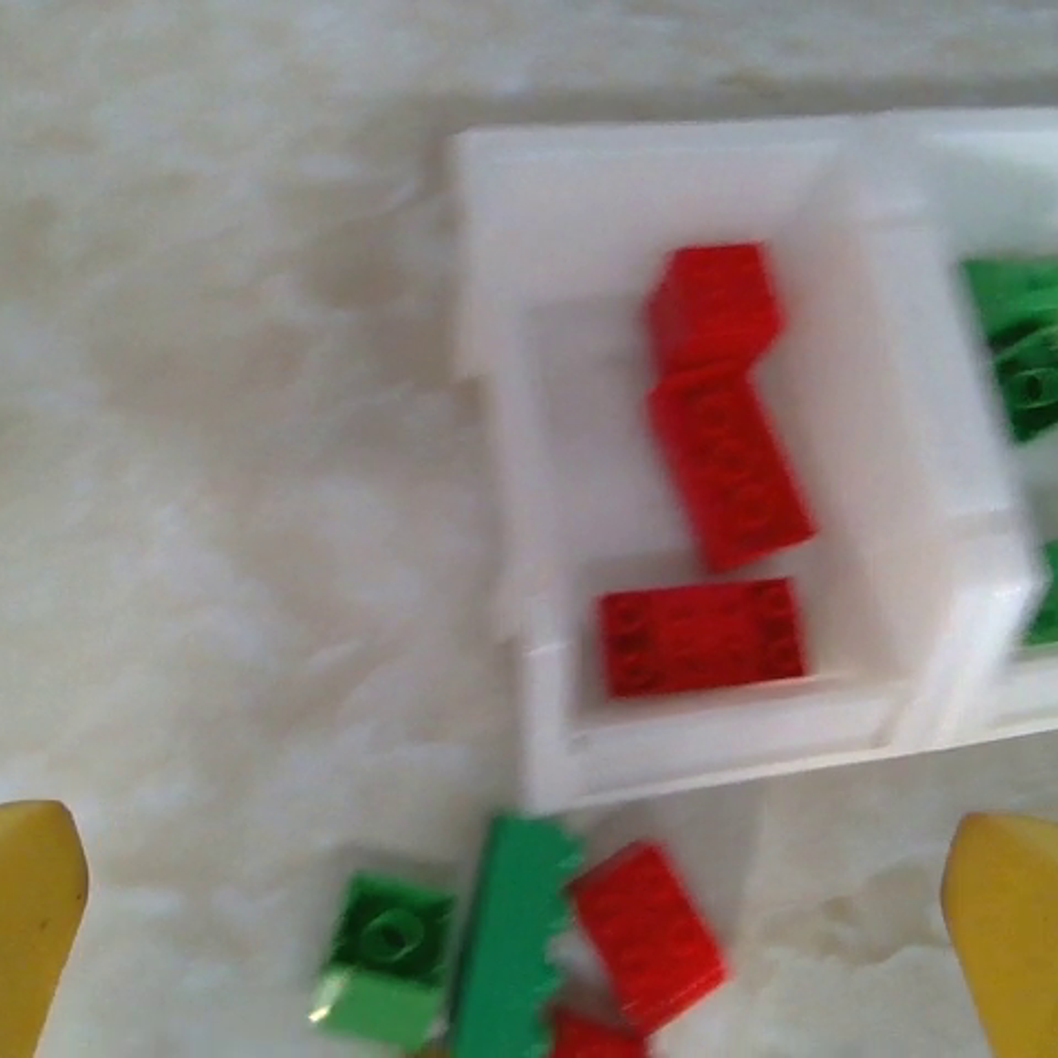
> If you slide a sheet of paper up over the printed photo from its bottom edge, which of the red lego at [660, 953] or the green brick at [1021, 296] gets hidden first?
the red lego
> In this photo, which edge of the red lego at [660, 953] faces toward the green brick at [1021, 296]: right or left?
right
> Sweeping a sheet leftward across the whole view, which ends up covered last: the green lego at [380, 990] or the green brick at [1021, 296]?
the green lego
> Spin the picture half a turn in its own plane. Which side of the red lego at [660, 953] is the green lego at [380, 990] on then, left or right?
right
